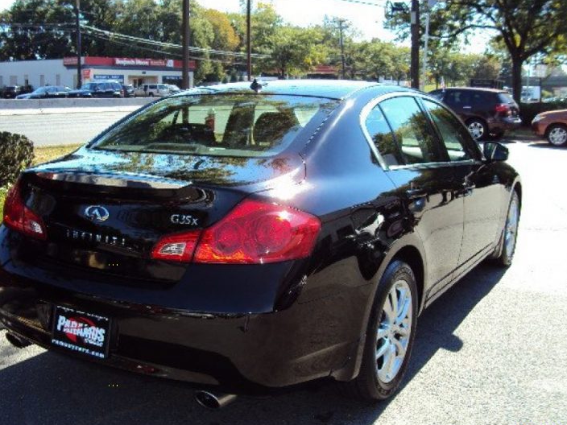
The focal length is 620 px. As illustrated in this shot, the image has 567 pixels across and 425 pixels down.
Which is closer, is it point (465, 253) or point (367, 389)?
point (367, 389)

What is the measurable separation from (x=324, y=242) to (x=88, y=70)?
74015 millimetres

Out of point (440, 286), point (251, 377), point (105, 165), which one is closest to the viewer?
point (251, 377)

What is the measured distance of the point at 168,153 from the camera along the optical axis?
3.16m

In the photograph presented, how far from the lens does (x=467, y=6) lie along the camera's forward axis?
27943 mm

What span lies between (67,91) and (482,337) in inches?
1867

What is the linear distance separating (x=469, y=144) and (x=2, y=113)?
25.9m

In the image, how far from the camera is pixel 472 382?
350 centimetres

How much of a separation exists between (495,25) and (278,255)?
2798 cm

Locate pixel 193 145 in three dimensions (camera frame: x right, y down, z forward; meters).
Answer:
(-0.48, -0.36, 3.28)

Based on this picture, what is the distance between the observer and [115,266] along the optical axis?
8.51 feet

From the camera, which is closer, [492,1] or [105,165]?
[105,165]

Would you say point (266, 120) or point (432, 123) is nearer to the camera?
point (266, 120)

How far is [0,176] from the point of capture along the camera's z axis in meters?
7.37

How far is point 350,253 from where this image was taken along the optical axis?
2.74 meters

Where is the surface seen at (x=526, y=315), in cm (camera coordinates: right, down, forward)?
(181, 77, 463)

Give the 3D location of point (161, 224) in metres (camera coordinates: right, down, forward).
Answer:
(-0.50, 0.05, 2.53)

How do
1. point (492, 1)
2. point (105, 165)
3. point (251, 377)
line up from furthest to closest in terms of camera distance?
point (492, 1), point (105, 165), point (251, 377)

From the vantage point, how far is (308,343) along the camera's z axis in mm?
2544

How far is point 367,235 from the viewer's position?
2887 mm

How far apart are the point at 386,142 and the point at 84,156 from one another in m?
1.65

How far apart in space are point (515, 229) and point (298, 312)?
4063 millimetres

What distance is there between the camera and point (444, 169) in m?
3.96
